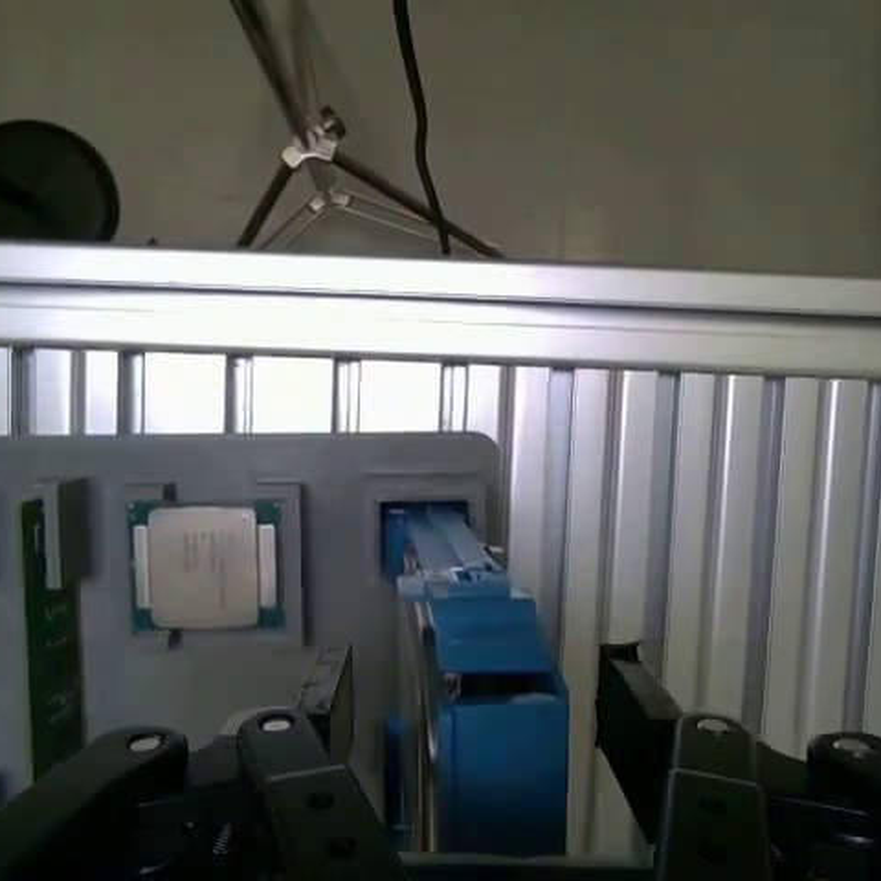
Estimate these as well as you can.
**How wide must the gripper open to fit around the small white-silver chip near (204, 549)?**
3.7 centimetres, roughly.

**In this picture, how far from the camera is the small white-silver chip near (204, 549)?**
Maybe 25.0 centimetres.

